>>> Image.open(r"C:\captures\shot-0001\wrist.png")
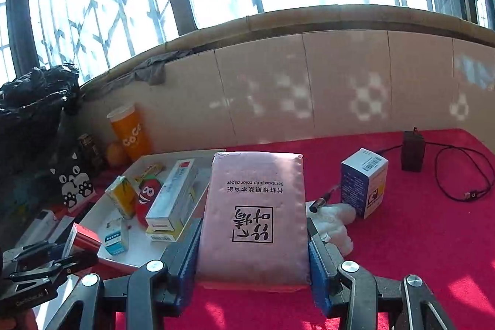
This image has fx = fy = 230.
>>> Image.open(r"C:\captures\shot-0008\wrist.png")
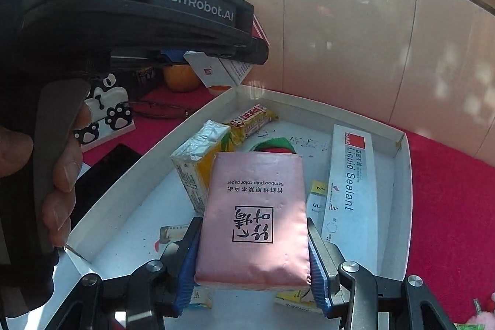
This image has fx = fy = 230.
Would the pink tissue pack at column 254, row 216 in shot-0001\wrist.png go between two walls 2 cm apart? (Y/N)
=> N
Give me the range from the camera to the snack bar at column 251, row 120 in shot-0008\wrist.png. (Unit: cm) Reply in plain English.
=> 28.1 cm or so.
